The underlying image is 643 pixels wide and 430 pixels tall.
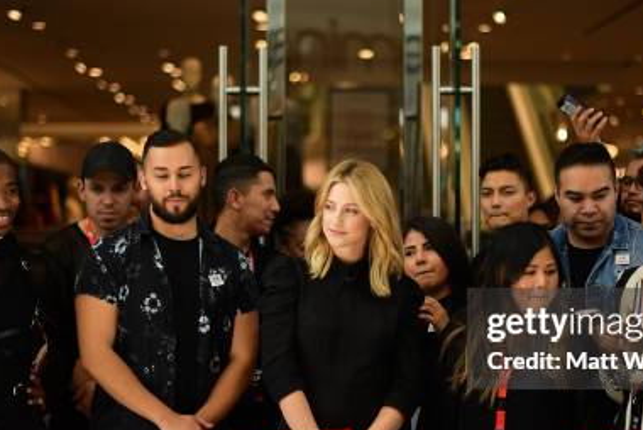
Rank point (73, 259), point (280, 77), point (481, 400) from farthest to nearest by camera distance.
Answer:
point (280, 77) > point (73, 259) > point (481, 400)

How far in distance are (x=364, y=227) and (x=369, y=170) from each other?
0.16 meters

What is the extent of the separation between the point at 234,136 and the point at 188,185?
7.17m

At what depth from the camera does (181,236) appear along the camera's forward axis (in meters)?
3.57

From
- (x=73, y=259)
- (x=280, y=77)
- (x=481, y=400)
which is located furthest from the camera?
(x=280, y=77)

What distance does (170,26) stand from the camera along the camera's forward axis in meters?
12.8

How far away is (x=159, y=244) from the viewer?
3.54 meters

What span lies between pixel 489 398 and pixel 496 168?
1.46 meters

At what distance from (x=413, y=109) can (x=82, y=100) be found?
1328 centimetres

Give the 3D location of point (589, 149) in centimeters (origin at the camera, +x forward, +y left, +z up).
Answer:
(412, -85, 21)

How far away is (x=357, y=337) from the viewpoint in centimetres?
334

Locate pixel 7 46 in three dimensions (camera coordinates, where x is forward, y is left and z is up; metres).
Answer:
(14.07, 3.34, 1.79)

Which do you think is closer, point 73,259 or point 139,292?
point 139,292

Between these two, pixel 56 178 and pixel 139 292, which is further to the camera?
pixel 56 178

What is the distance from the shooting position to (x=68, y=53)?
14478 millimetres

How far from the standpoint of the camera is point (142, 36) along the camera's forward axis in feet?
43.9

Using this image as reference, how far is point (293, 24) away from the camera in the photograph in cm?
519

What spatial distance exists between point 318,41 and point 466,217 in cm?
134

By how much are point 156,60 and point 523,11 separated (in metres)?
4.66

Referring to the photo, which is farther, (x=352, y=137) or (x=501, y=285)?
(x=352, y=137)

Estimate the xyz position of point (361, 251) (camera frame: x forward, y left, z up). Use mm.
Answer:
(3410, -104, -95)

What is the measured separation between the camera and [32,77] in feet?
53.4

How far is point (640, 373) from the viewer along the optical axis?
10.8ft
